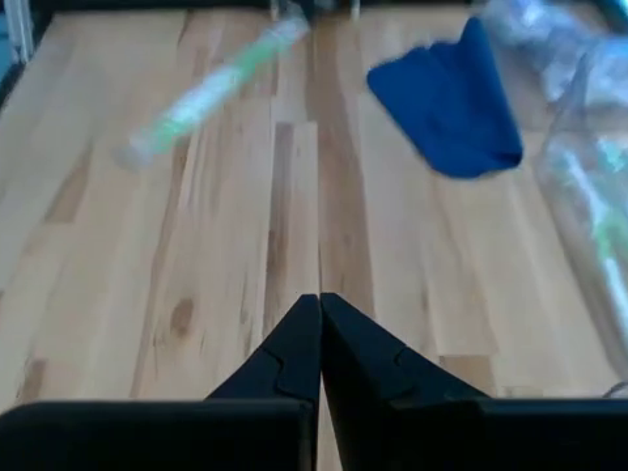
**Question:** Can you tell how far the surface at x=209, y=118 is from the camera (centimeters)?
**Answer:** About 45.3 centimetres.

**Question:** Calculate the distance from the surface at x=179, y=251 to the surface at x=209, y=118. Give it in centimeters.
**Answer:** About 16.7 centimetres.

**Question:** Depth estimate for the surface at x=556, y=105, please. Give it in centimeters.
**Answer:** About 46.3 centimetres.

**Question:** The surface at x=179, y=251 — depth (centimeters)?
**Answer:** About 36.3 centimetres.

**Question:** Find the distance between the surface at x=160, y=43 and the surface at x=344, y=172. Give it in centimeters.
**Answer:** About 30.8 centimetres.

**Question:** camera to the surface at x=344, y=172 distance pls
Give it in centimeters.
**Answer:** About 41.7 centimetres.

